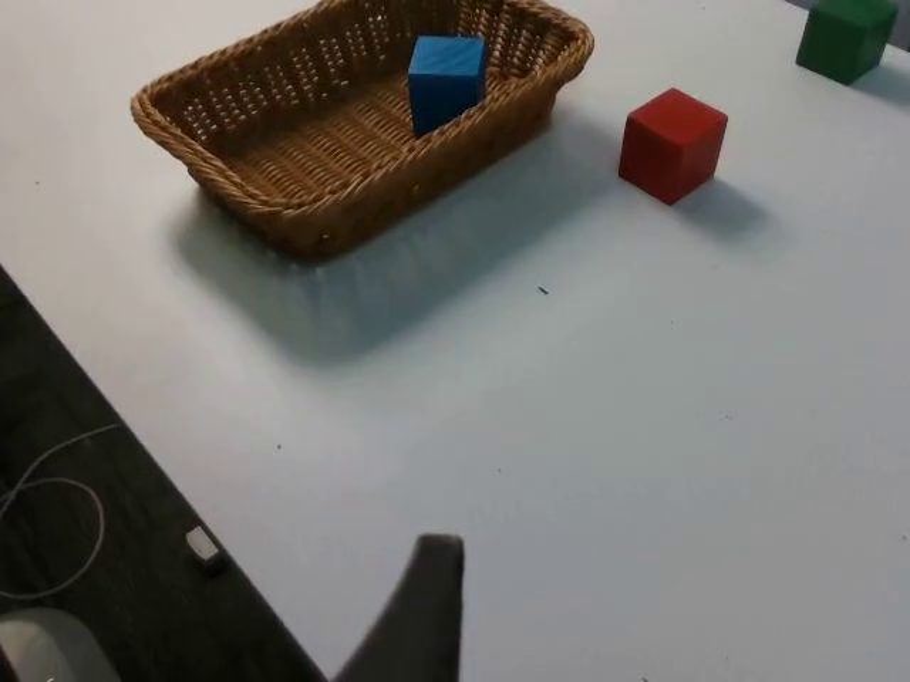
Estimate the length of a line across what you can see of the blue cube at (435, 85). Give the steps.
Real size ≈ 5.3 cm
Edge pixels: (408, 85), (483, 87)
Size in the image = √((483 − 408)² + (87 − 85)²) = 75 px
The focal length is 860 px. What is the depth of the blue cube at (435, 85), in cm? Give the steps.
Depth = focal length × real size / size in the image = 860 × 5.3 / 75 = 60.8 cm
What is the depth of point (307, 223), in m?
0.511
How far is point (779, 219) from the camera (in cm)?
58.9
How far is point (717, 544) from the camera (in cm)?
42.6
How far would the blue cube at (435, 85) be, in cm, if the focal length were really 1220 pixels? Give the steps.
Depth = focal length × real size / size in the image = 1220 × 5.3 / 75 = 86.2 cm
